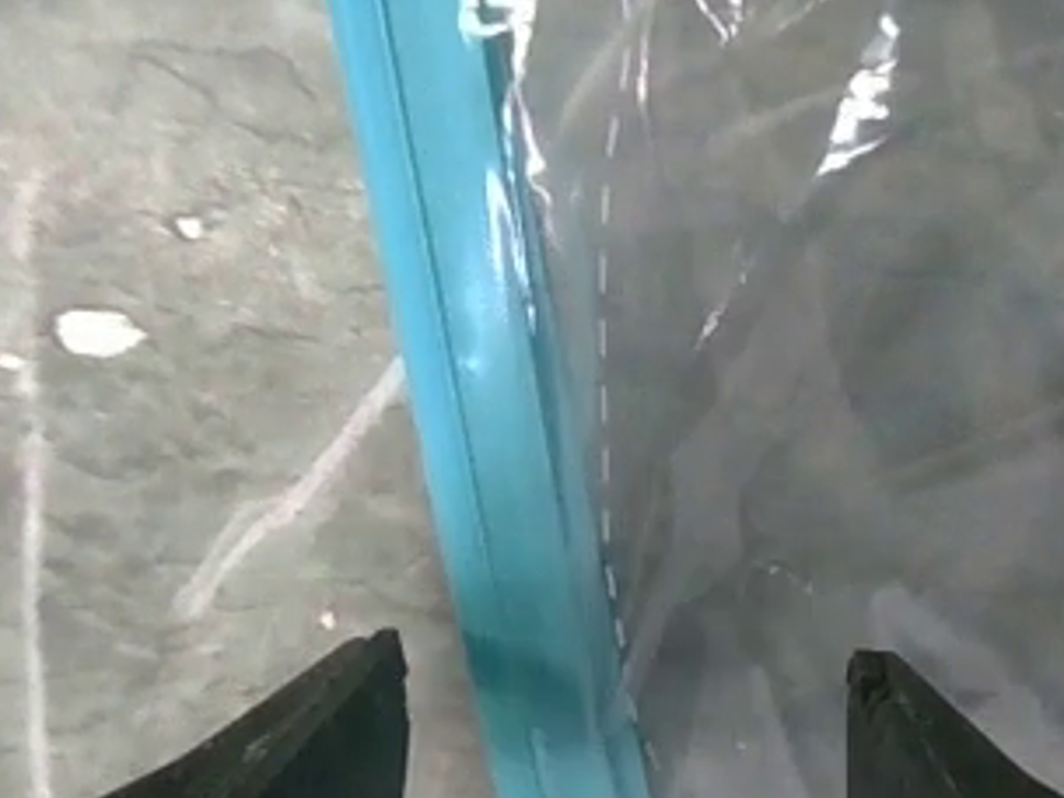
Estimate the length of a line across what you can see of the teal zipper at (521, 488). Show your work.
Physical size ~ 1.5 cm
Edge pixels: (435, 507), (582, 476)
Apparent size = sqrt((582 - 435)**2 + (507 - 476)**2) = 150 px
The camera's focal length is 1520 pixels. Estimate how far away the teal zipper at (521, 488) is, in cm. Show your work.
Depth = focal length * physical size / apparent size = 1520 * 1.5 / 150 = 15.2 cm
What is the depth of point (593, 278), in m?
0.144
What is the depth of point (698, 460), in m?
0.152
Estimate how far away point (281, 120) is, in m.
0.139
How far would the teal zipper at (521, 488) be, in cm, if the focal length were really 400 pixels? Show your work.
Depth = focal length * physical size / apparent size = 400 * 1.5 / 150 = 4.0 cm
